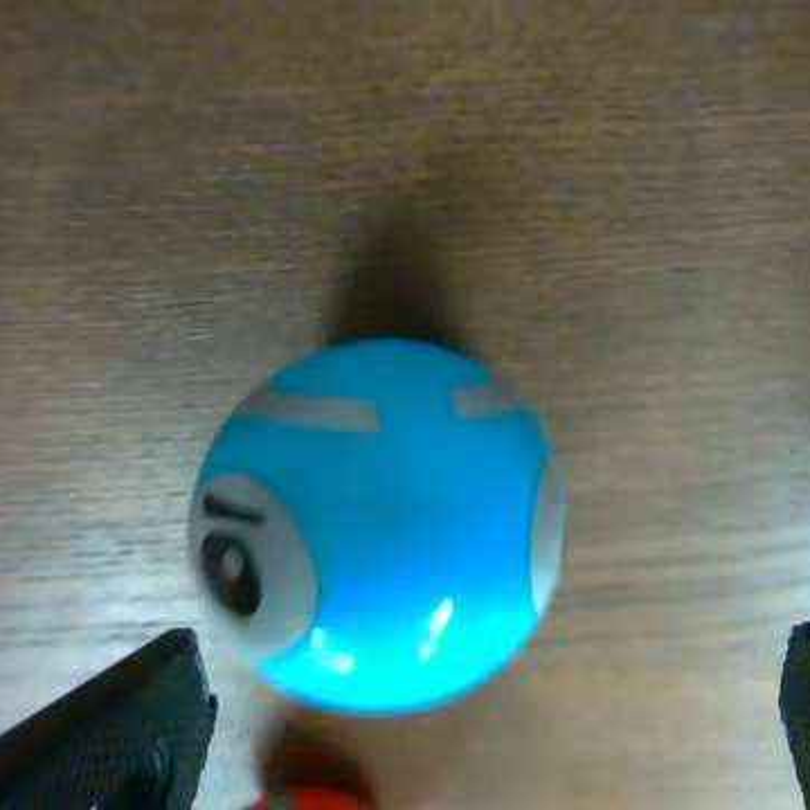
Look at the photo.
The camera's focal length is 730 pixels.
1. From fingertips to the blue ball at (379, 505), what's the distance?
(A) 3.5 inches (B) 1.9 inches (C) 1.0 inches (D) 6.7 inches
C
